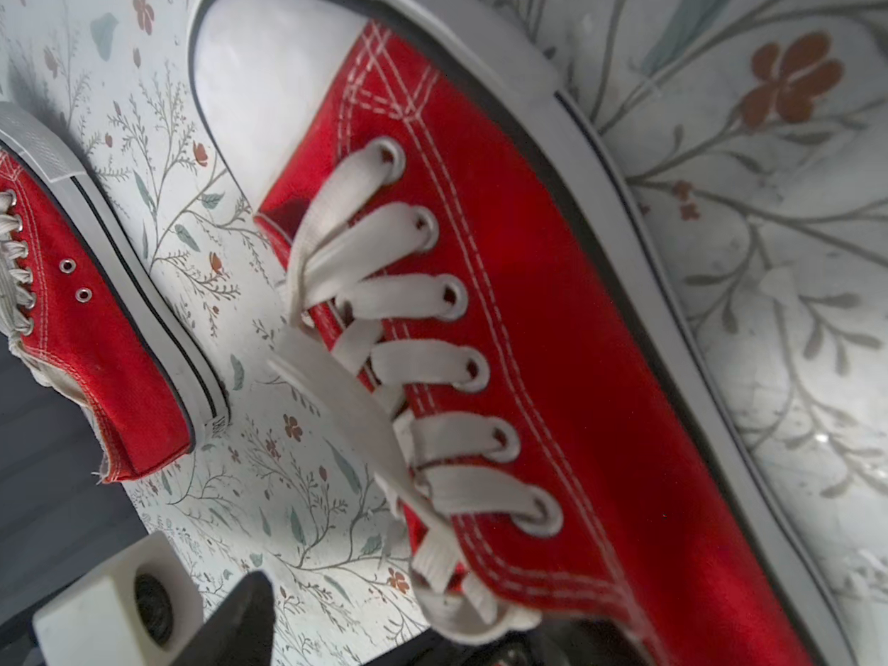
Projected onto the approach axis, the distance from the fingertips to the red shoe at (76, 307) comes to 7.4 in.
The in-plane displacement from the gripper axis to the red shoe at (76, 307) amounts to 7.8 in left and 1.1 in down.
